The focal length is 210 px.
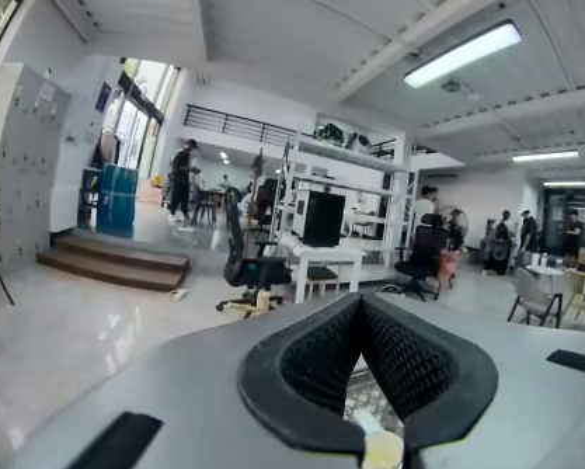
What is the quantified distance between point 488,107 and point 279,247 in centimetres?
318.9

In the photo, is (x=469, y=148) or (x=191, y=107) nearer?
(x=469, y=148)

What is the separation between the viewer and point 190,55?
2.086 meters

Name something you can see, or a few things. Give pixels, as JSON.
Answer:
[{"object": "cup", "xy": [383, 455]}]

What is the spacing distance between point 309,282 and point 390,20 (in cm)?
250.2

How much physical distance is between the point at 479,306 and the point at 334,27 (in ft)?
12.032

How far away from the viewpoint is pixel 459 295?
242.3 cm

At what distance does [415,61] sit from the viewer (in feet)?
4.794

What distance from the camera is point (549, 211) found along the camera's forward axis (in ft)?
9.796

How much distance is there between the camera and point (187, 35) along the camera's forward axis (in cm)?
181.8

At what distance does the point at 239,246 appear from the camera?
1826 millimetres

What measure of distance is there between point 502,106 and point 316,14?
2.661 m

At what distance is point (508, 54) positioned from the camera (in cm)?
79.7

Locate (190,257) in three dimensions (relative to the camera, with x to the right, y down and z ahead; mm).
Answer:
(-1345, 329, 2853)

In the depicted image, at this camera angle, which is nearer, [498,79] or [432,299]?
[498,79]

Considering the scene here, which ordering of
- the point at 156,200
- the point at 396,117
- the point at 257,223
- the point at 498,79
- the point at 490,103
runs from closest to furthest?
1. the point at 498,79
2. the point at 490,103
3. the point at 396,117
4. the point at 257,223
5. the point at 156,200

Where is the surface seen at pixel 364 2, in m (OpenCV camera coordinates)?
(0.435, -1.816, 0.983)

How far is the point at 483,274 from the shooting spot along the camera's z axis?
324.4 centimetres
